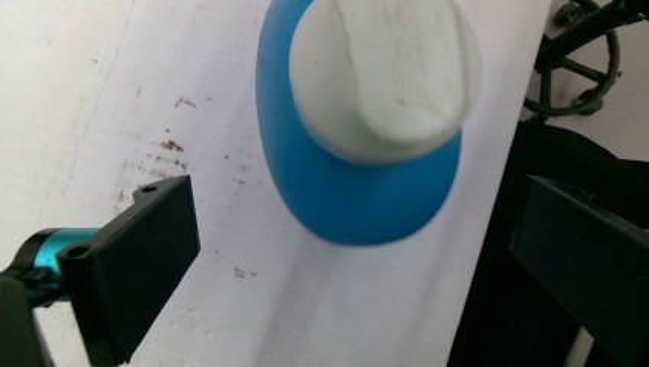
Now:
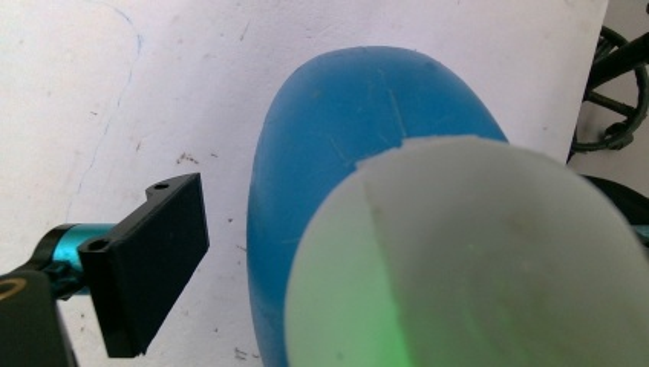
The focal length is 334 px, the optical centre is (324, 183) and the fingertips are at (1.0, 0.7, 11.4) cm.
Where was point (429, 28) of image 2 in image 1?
out of view
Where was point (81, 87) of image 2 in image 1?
[81, 36]
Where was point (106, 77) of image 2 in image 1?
[104, 26]
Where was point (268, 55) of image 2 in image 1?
[256, 6]
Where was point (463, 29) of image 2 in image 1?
out of view
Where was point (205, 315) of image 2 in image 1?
[207, 240]
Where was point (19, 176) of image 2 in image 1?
[26, 119]
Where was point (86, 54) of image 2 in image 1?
[84, 5]
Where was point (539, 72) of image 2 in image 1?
[502, 23]
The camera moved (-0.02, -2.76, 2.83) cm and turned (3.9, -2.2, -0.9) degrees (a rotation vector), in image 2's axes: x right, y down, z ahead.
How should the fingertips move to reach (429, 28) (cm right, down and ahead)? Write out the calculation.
In image 1: out of view, so can't triangulate
Estimated depth ≈ 23.4 cm
Right of the camera = (x - centre x) × depth / focal length = (429 - 324) × 23.4 / 334 = 7.4 cm
Down from the camera = (y - centre y) × depth / focal length = (28 - 183) × 23.4 / 334 = -10.9 cm
From the fingertips = (right, down, depth) - fingertips = (7.4, -10.9, 23.4) - (1.0, 0.7, 11.4) = (6.4, -11.6, 12.0) cm
Would closing now pinch that exact spot? no
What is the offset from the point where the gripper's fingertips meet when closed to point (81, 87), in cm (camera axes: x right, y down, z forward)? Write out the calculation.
In image 1: (81, 36)
Lens distortion: small
Without the rotation = (81, 36) rotated by (-3.9, 2.2, 0.9) degrees = (108, 62)
Parallax in x = 108 - 81 = 27 px
Pixels from centre = 108 - 324 = -216 px
Depth = (focal length × move right - pixels from centre × move ahead) / parallax = (334 × (-0.02) - (-216) × 2.83) / 27 = (-6.68 - (-611.28)) / 27 = 604.6 / 27 = 22.4 cm
Right of the camera ≈ -16.5 cm
Down from the camera ≈ -6.5 cm
From the fingertips = (right, down, depth) - fingertips = (-16.5, -6.5, 22.4) - (1.0, 0.7, 11.4) = (-17.5, -7.2, 11.0) cm
Would closing now pinch that exact spot? no
